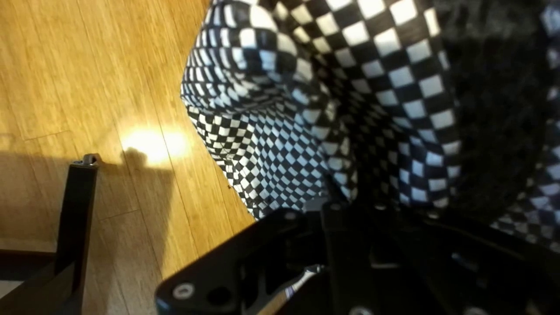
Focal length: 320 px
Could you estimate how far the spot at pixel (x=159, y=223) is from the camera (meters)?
About 1.158 meters.
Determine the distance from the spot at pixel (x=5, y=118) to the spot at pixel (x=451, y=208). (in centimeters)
About 134.3 centimeters.
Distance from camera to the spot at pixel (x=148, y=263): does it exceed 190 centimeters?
Nope.
